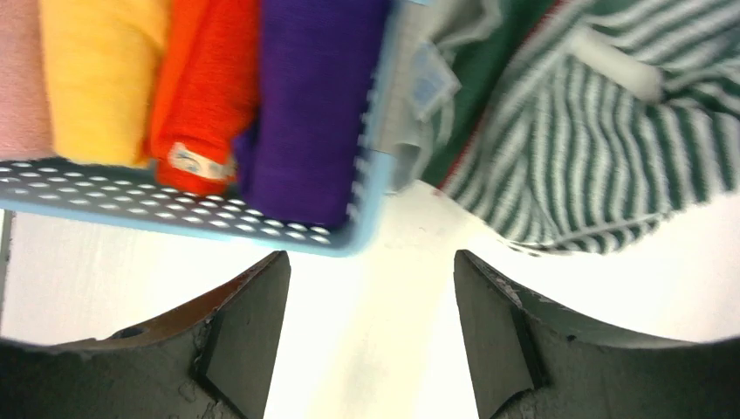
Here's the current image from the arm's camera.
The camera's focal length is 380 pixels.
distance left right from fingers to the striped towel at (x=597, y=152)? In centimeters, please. right 18.4 centimeters
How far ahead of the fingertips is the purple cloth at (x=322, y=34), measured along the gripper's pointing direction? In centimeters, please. 12.2 centimeters
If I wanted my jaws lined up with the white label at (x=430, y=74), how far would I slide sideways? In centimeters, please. right 3.6 centimeters
